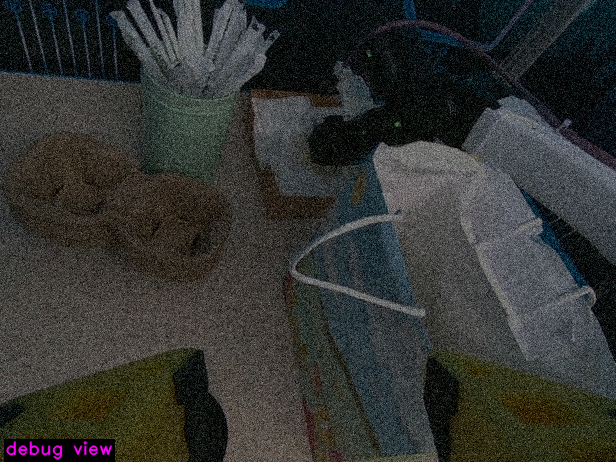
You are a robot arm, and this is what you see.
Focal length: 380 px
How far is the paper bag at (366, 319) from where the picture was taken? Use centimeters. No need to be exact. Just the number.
27

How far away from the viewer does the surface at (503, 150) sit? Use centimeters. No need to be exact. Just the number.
34

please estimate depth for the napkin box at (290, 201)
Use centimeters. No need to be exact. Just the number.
51

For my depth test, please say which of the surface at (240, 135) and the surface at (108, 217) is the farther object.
surface at (240, 135)

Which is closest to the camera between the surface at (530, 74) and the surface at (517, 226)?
surface at (517, 226)

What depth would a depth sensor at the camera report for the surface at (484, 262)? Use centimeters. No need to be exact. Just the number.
32

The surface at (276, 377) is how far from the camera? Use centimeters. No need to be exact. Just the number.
42

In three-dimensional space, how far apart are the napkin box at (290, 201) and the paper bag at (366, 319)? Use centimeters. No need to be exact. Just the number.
27

